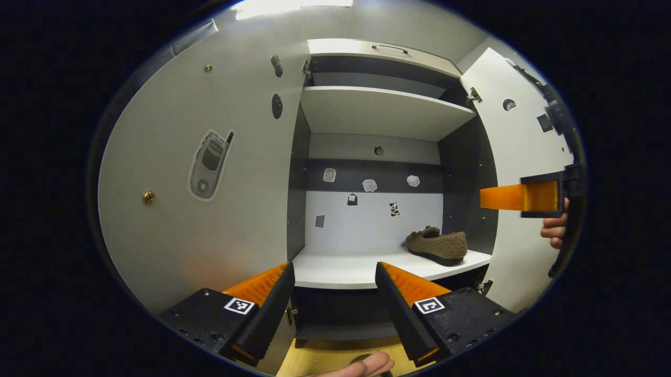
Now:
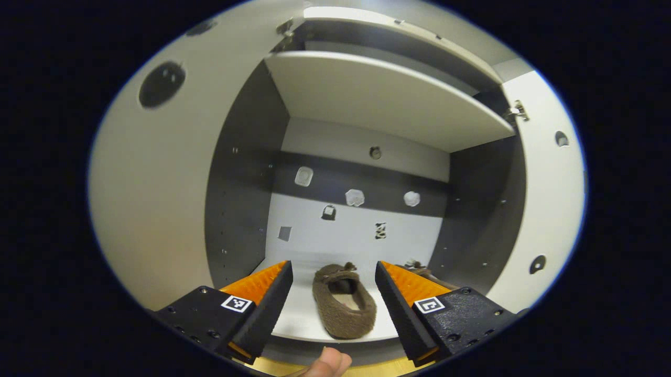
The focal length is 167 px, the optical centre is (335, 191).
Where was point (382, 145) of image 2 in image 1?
[383, 145]
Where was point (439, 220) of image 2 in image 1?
[440, 194]
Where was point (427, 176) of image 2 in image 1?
[422, 162]
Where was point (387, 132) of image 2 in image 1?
[383, 134]
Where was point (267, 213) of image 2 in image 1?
[304, 208]
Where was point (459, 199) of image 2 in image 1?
[451, 174]
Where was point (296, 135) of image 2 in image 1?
[318, 146]
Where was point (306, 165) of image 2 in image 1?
[329, 166]
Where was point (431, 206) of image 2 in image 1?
[430, 184]
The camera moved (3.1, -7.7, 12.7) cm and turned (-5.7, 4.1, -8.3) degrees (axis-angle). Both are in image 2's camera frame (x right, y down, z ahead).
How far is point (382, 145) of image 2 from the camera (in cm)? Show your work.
Same point in image 1: (383, 145)
Lens distortion: too large to triangulate
Depth ≈ 40.2 cm
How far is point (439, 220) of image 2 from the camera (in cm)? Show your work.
Same point in image 1: (440, 194)
Lens distortion: too large to triangulate
Depth ≈ 40.9 cm
